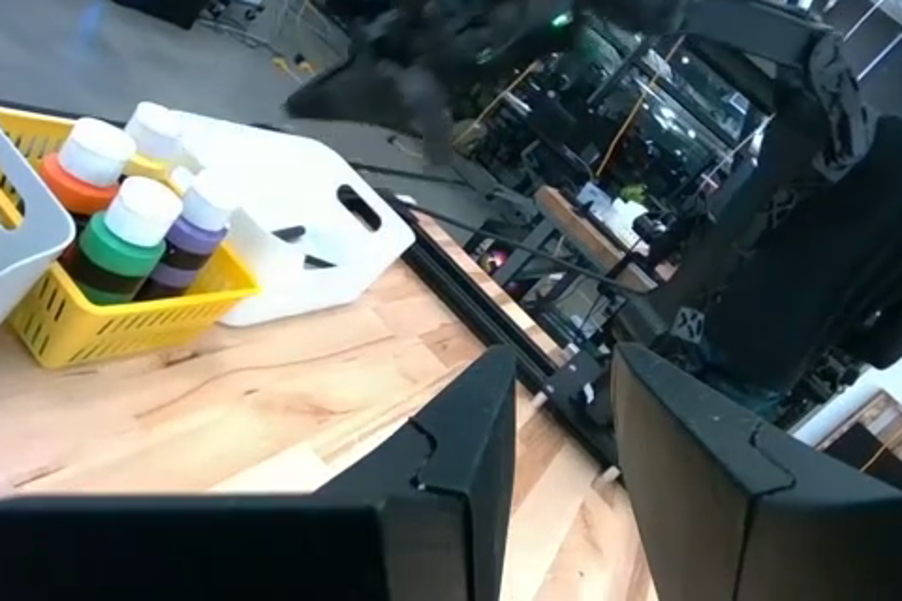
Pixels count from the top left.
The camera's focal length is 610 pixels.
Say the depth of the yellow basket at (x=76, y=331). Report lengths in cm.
28 centimetres
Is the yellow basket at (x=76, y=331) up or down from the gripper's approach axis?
down
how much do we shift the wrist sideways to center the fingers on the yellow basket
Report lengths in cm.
21 centimetres left
